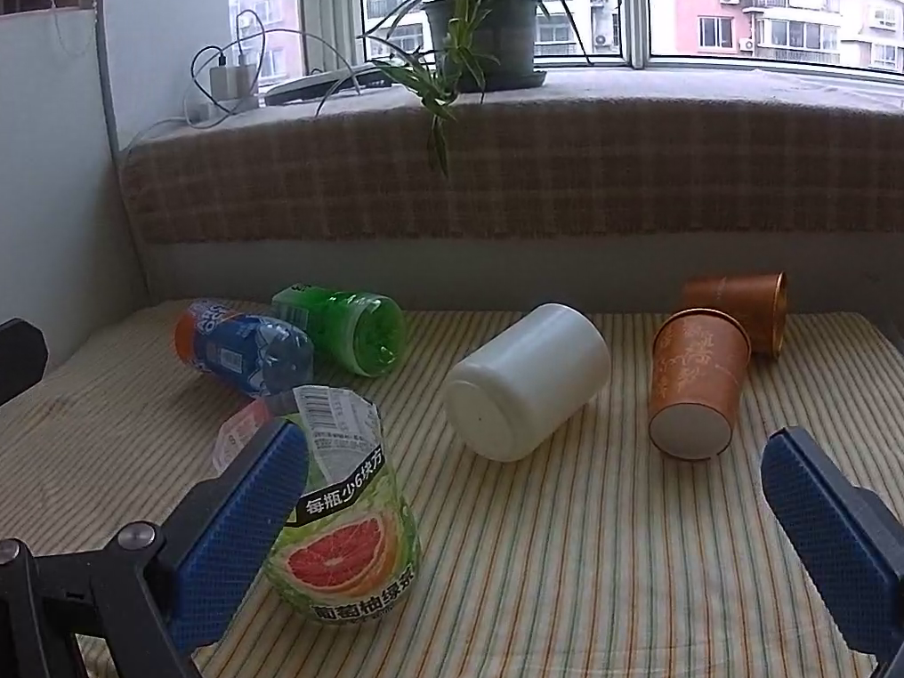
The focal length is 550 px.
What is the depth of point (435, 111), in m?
0.46
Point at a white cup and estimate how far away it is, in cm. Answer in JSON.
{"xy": [538, 373], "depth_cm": 32.3}
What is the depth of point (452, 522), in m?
0.29
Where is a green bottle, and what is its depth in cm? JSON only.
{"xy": [356, 328], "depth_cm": 39.6}
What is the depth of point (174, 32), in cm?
64.3
